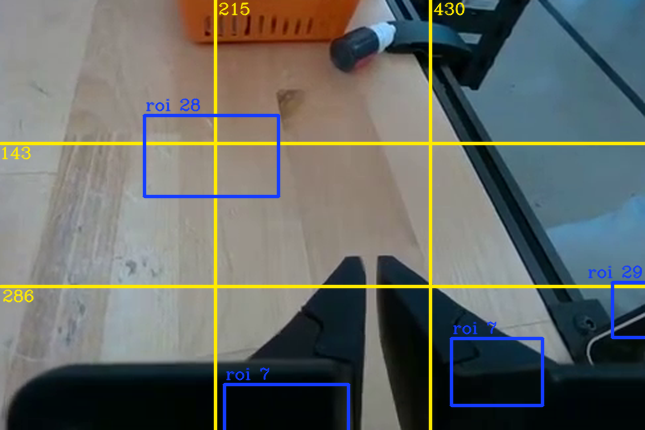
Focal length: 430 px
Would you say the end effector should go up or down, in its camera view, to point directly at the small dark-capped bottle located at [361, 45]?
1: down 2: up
2
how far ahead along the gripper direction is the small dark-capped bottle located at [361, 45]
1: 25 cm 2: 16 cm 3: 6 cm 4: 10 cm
2
